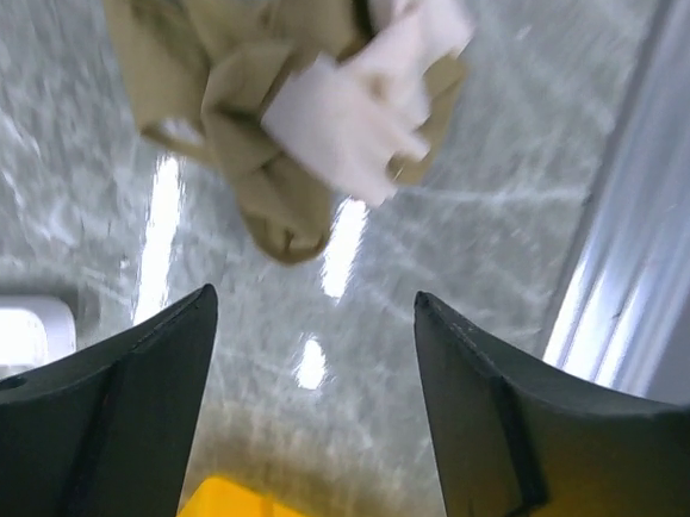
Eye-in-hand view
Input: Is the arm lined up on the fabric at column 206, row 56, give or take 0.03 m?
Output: No
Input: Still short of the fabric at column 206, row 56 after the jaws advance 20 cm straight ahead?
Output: No
